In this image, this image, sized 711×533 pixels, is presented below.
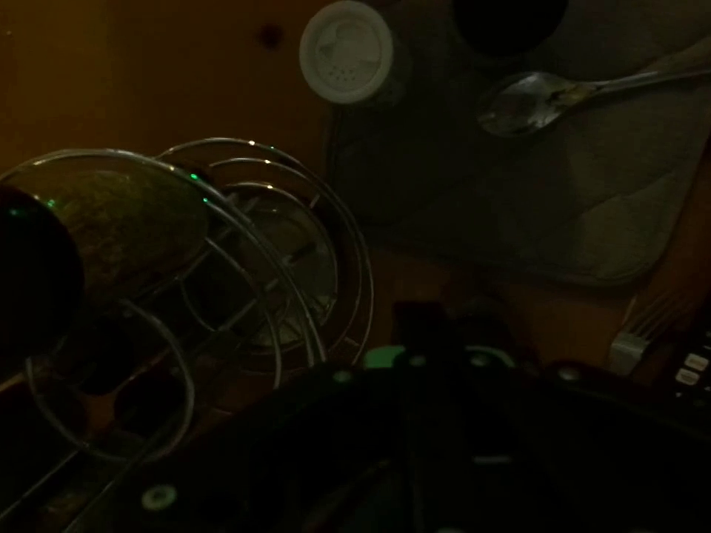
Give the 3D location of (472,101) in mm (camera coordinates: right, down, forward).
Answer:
(67, -95, 319)

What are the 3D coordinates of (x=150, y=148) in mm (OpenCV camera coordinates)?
(-141, -81, 366)

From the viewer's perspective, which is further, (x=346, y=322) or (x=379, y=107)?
(x=346, y=322)

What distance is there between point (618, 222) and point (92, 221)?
0.933ft

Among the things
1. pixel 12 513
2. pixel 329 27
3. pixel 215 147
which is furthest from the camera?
pixel 215 147

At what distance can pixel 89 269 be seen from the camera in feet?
0.49

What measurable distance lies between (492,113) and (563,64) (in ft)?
0.16

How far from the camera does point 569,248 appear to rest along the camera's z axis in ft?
1.09

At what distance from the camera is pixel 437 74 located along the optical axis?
1.045 ft

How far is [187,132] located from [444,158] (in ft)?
0.56

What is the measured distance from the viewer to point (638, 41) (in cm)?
30.0

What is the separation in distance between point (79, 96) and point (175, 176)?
0.721 feet

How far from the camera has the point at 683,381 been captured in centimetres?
32.5

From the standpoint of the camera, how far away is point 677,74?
0.30m

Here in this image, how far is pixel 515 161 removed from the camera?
325mm

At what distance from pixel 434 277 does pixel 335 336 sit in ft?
0.26

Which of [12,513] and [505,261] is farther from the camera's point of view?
[505,261]

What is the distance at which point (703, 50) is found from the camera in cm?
29.8

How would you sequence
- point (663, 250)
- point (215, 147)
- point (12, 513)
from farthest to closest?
point (215, 147) → point (663, 250) → point (12, 513)

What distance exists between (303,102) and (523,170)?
0.14 meters

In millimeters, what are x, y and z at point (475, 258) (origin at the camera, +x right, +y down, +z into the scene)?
(75, -5, 347)

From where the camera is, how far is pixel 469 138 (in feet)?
1.07

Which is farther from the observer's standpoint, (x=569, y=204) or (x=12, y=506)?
(x=569, y=204)
